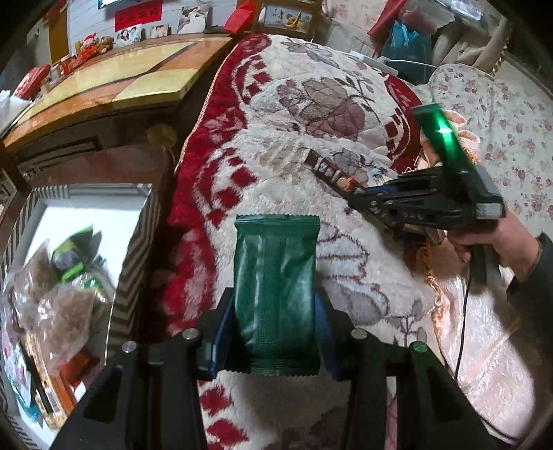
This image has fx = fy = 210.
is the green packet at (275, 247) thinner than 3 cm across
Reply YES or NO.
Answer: NO
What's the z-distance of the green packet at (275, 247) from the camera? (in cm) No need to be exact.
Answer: 12
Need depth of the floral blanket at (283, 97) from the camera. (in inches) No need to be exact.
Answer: 12
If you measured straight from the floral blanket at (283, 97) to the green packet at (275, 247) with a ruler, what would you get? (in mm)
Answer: 319
